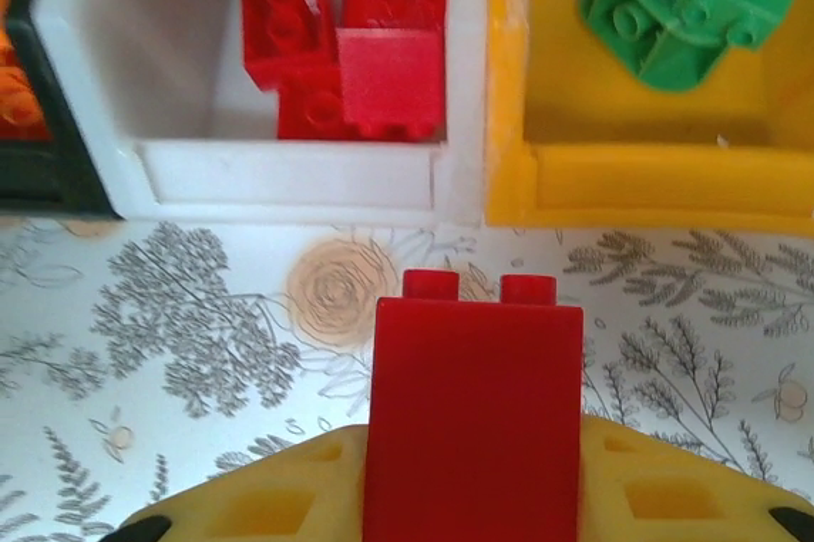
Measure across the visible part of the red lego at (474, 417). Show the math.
Physical span ≈ 3.1 cm
Endpoints: (371, 412), (580, 423)
Apparent span = √((580 − 371)² + (423 − 412)²) = 209 px
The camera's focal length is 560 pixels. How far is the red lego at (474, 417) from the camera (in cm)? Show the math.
Distance = focal length × physical span / apparent span = 560 × 3.1 / 209 = 8.3 cm
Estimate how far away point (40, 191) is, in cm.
18.1
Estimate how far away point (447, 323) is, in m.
0.08
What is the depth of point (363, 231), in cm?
20.9
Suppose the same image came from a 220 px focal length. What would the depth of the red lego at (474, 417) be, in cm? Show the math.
Distance = focal length × physical span / apparent span = 220 × 3.1 / 209 = 3.3 cm
